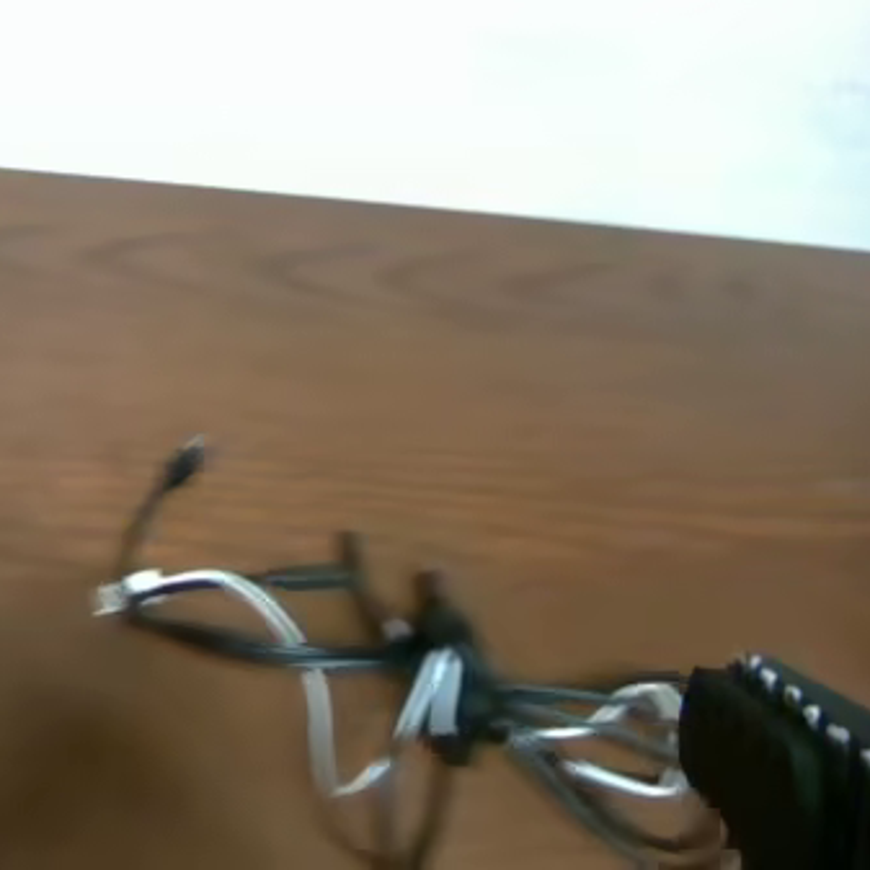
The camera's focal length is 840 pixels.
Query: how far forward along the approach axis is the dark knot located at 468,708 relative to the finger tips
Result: Around 15.6 cm forward.
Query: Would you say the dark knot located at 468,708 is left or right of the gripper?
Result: It's right for the dark knot located at 468,708.
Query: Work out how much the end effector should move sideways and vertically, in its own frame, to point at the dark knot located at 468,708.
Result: The gripper should go 5.7 cm right and 16.2 cm down.
